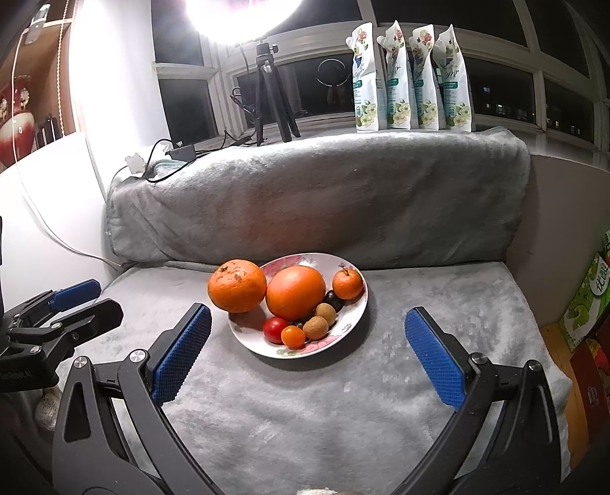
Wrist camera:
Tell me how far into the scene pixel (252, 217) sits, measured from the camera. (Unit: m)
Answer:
about 0.331 m
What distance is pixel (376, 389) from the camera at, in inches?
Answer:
about 7.5 in
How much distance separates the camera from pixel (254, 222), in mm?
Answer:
about 335 mm
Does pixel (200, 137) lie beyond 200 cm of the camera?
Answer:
nope
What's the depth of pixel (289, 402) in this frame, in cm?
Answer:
about 19.5 cm
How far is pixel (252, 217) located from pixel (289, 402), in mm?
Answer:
about 246 mm
